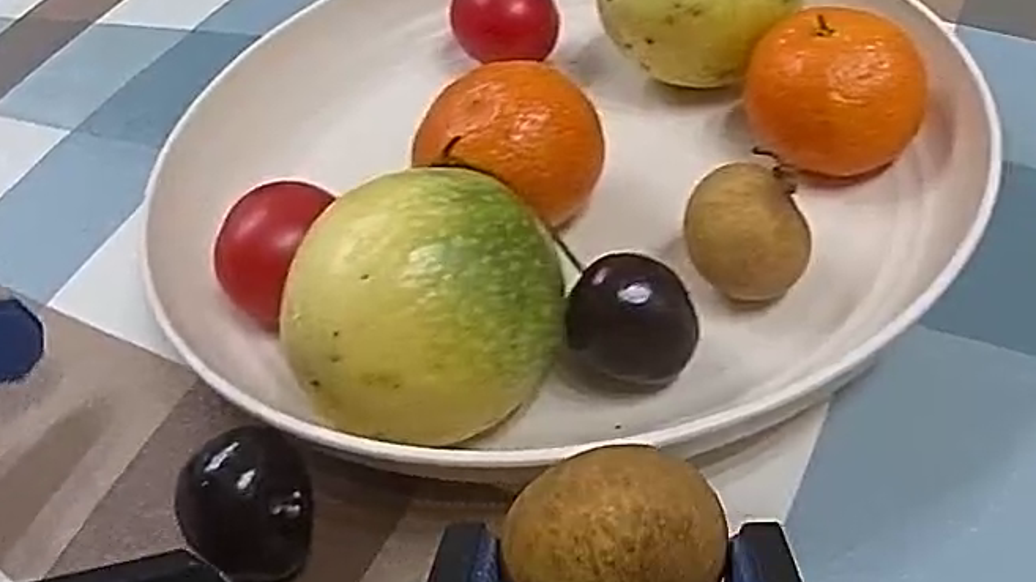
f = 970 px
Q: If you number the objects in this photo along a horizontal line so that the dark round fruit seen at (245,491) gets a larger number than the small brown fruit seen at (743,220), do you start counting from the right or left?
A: right
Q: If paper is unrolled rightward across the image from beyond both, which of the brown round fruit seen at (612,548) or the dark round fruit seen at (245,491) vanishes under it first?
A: the dark round fruit
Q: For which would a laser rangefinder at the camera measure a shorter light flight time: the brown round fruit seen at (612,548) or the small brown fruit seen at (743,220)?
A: the brown round fruit
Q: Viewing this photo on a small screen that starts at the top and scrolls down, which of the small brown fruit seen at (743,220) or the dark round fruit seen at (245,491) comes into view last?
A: the dark round fruit
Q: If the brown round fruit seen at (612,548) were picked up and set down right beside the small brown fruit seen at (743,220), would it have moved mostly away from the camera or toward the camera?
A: away from the camera
